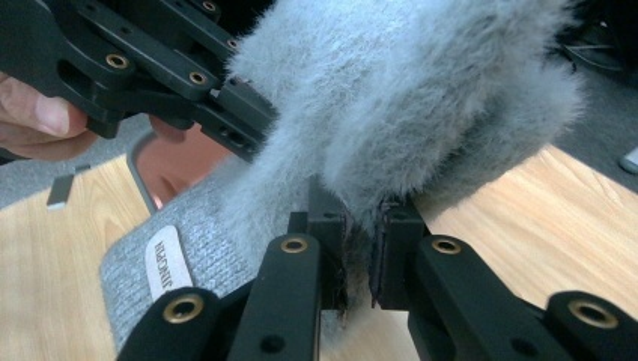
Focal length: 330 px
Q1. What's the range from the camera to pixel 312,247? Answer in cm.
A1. 7.0 centimeters

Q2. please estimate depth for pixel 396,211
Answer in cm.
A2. 8.1 centimeters

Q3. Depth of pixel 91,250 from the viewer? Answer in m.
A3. 0.342 meters

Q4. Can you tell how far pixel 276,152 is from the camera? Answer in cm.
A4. 11.1 centimeters

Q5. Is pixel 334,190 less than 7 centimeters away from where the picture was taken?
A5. no

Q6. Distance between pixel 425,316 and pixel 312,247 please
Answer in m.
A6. 0.029 meters

